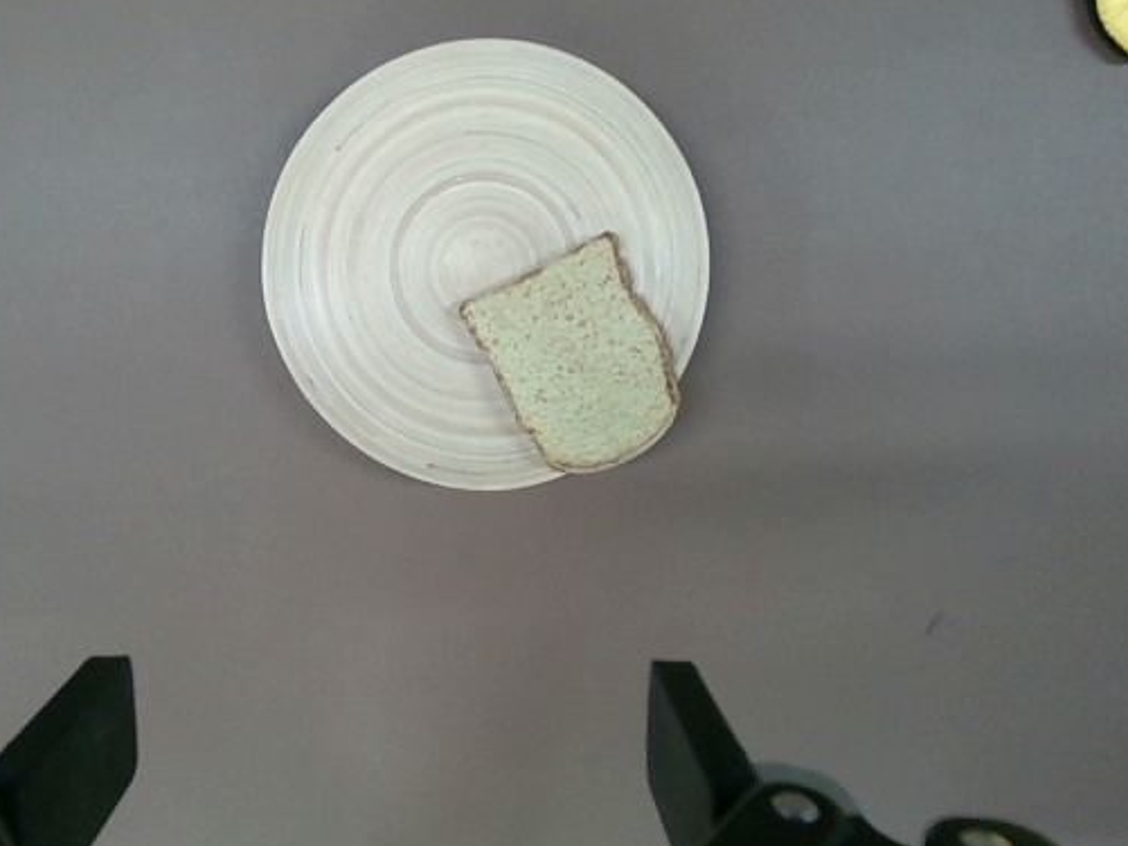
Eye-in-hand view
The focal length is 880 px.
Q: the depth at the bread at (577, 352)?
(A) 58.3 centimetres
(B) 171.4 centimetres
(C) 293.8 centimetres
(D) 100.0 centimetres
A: A
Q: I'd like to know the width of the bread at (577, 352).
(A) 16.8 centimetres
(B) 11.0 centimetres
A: B
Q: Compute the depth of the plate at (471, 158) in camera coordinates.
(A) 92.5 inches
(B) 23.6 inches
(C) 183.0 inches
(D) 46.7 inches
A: B
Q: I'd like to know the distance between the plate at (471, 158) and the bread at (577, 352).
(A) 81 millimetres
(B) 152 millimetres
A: B
